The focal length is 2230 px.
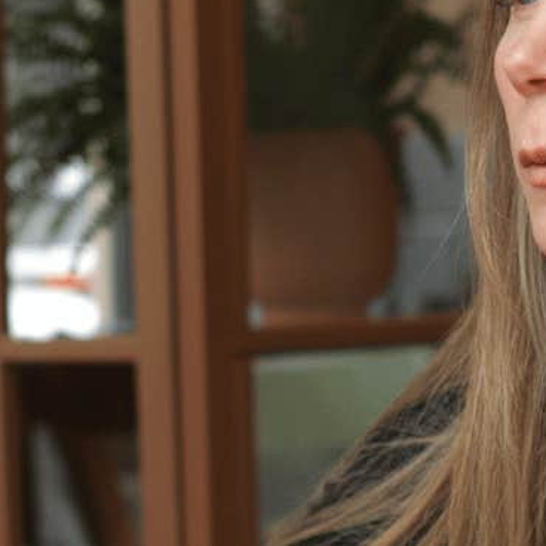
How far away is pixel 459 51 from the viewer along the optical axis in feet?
8.35

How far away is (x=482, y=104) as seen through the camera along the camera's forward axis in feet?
4.84

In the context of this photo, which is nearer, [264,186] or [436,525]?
[436,525]

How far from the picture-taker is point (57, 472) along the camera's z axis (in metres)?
2.59

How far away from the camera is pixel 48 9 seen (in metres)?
2.56

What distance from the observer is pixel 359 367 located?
247 centimetres

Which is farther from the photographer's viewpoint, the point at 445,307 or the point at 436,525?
the point at 445,307

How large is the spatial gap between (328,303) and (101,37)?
0.38 metres

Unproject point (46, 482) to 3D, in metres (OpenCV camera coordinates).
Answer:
(-0.26, 0.24, 2.60)

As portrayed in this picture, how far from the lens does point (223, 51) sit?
7.70 feet

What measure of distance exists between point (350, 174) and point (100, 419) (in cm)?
39

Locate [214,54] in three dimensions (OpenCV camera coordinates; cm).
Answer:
(-6, -23, 234)

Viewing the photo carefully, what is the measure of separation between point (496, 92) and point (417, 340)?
107 centimetres

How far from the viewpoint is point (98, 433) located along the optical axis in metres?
2.49

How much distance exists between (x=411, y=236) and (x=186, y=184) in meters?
0.31

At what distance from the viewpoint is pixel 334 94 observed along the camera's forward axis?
8.15ft

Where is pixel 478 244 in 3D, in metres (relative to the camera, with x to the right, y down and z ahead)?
(0.13, -0.02, 1.46)

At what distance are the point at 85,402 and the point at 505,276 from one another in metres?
1.14

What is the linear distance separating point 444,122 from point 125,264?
395 mm

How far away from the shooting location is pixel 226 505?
233cm
